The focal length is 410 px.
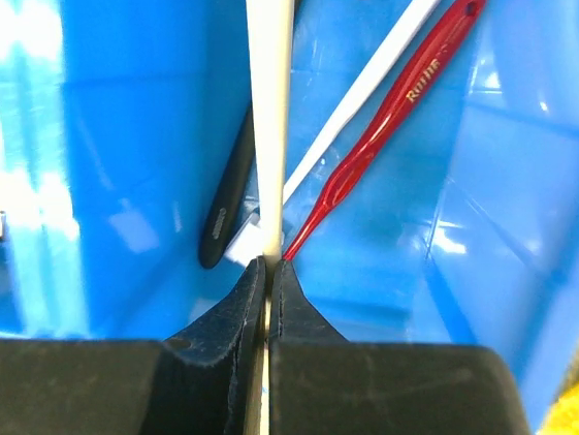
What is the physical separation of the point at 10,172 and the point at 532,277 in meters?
0.150

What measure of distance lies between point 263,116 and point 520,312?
97 mm

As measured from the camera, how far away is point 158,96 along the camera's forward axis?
153mm

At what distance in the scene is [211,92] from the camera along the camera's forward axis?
201mm

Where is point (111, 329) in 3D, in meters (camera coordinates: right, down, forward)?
(-0.063, 0.040, 0.143)

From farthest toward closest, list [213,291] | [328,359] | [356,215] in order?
[213,291]
[356,215]
[328,359]

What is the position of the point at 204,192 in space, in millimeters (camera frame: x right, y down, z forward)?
(-45, -13, 217)

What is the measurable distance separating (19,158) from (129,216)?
0.142 ft

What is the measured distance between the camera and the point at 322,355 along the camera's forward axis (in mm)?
33

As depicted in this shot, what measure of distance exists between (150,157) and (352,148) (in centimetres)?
9.7

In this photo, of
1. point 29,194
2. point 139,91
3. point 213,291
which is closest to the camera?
point 29,194

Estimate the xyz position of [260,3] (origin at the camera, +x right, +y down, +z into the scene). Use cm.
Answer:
(-0.8, -5.9, 11.1)

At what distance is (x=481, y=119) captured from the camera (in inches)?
6.74

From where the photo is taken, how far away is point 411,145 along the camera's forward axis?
0.661ft

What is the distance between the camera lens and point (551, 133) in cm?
11.7

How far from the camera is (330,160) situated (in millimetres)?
206

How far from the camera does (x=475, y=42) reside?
180 millimetres

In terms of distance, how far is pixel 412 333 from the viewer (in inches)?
8.83

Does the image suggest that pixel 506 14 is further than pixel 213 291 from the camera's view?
No

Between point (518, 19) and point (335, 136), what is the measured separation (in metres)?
0.087

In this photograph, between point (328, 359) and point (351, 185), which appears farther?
point (351, 185)

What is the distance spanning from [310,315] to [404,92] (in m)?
0.129
